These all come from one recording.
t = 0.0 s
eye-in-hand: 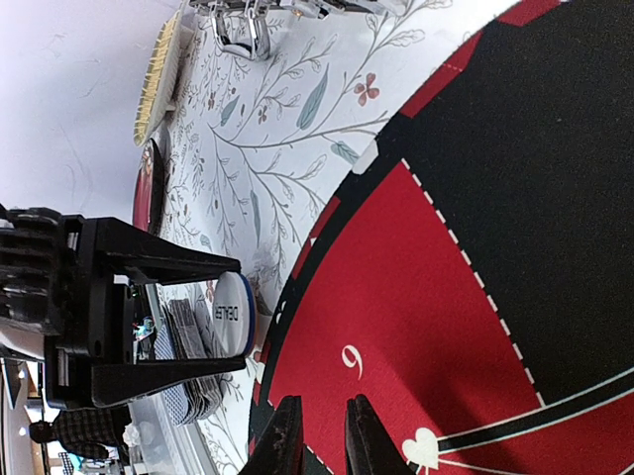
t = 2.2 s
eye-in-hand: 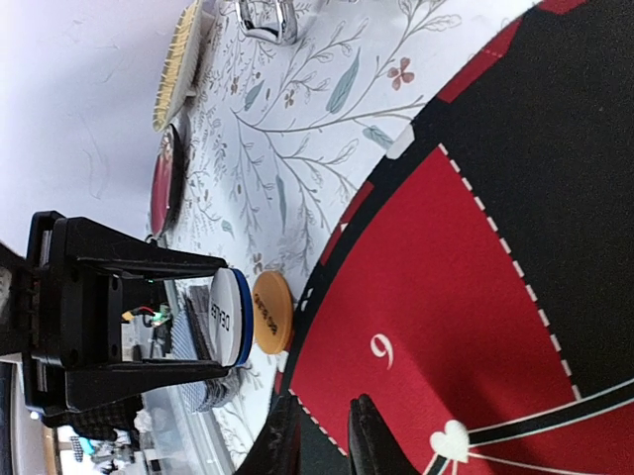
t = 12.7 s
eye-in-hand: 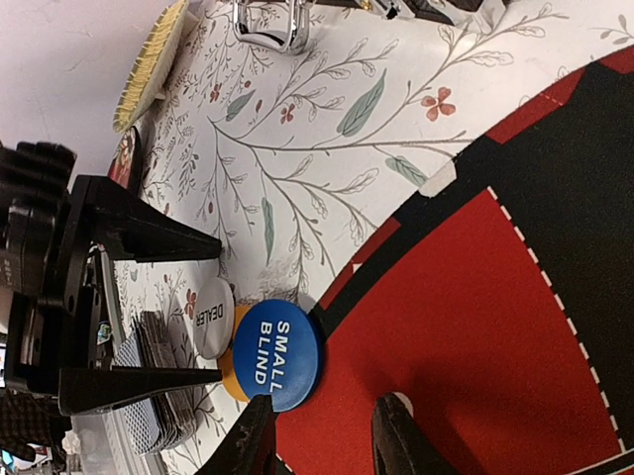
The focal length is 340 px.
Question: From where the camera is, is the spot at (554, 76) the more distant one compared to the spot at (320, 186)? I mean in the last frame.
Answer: nope

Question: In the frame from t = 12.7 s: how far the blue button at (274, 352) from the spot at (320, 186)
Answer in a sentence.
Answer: In the real scene, the blue button at (274, 352) and the spot at (320, 186) are separated by 2.9 inches, point to point.

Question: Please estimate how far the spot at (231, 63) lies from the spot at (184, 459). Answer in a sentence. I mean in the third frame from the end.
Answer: The actual distance between the spot at (231, 63) and the spot at (184, 459) is close to 16.3 inches.

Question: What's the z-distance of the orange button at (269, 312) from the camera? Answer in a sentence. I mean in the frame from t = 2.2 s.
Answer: Seen from the camera, the orange button at (269, 312) lies at a depth of 7.2 inches.

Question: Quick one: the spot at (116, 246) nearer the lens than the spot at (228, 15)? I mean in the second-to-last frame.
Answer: yep

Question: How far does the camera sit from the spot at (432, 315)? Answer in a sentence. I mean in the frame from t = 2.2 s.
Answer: Measured from the camera, the spot at (432, 315) is 4.1 inches away.

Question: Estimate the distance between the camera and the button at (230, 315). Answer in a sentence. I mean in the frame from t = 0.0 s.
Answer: Relative to the camera, the button at (230, 315) sits at a depth of 6.7 inches.

